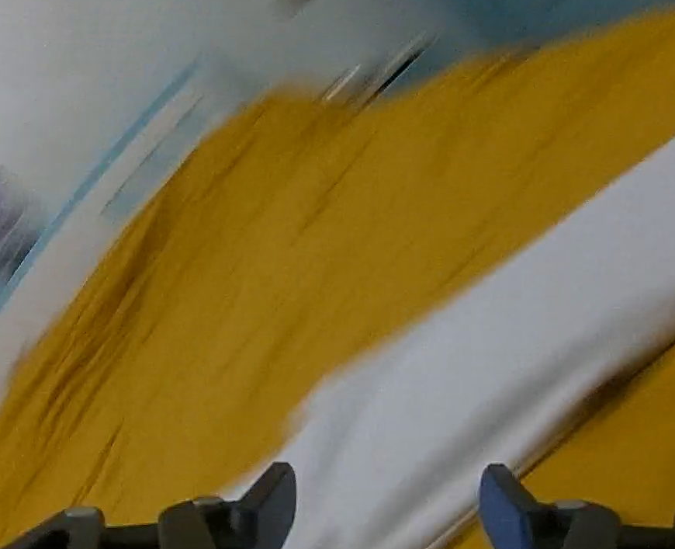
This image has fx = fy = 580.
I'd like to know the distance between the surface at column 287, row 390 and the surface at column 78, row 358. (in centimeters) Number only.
116.7
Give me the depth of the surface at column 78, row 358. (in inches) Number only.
59.4
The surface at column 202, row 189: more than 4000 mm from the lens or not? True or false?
False
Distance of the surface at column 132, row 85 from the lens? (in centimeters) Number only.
189.2
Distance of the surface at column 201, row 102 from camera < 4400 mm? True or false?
True
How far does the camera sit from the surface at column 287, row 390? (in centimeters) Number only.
56.2
